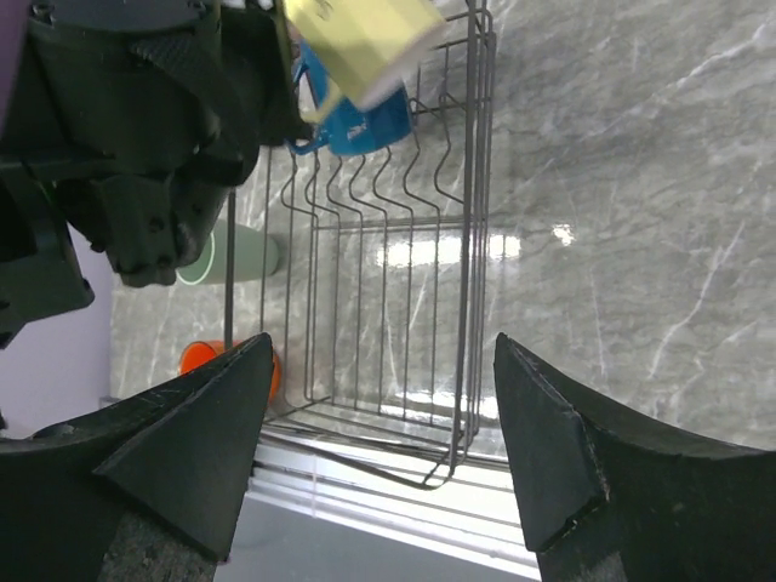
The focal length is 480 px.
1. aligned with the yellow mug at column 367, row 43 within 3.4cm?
yep
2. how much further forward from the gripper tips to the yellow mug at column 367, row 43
22.2cm
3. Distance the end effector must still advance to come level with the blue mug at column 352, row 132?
27.4cm
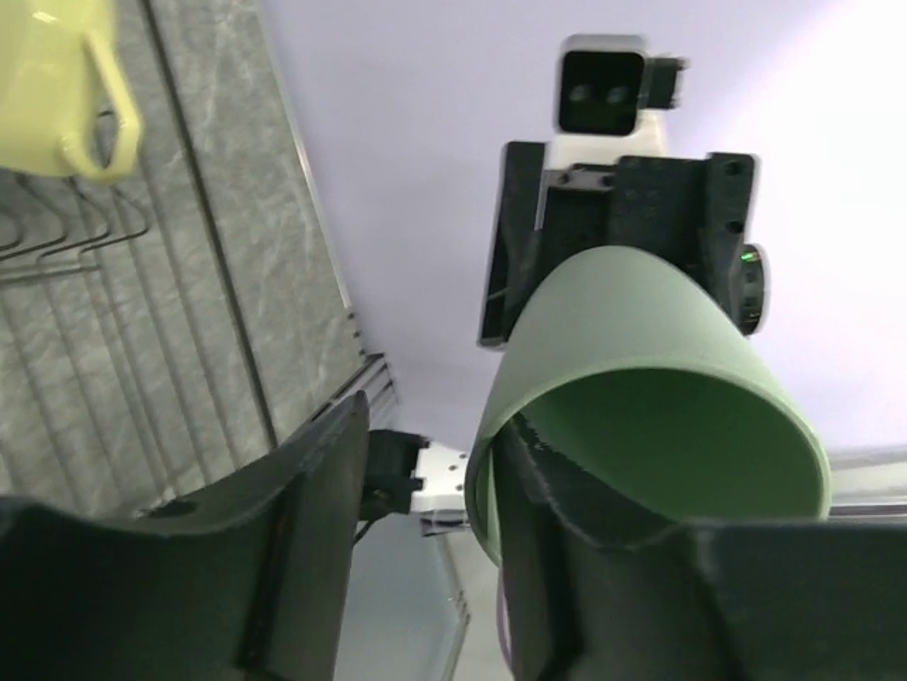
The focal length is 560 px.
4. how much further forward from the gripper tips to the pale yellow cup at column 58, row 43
20.8cm
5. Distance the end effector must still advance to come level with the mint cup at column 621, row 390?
3.1cm
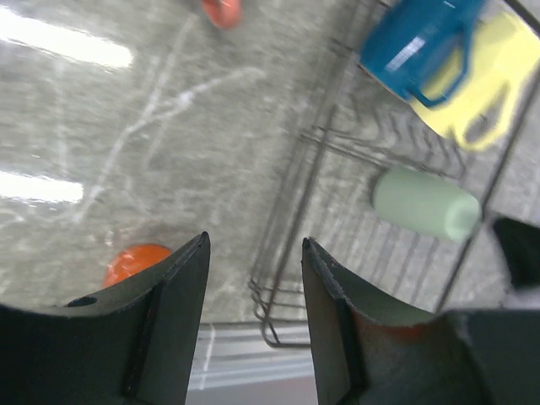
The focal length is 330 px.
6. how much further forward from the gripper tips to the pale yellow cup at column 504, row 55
22.0cm
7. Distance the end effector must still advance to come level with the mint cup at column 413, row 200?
17.2cm
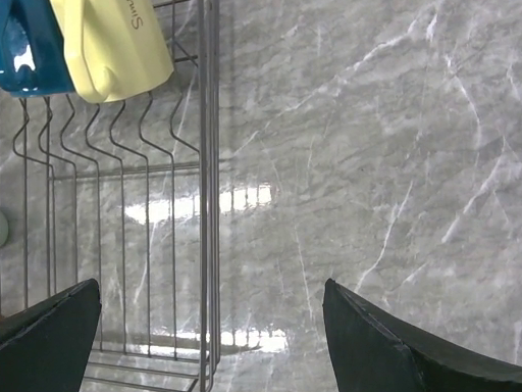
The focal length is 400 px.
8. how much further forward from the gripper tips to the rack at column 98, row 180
26.6cm
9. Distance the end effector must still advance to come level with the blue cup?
27.0cm
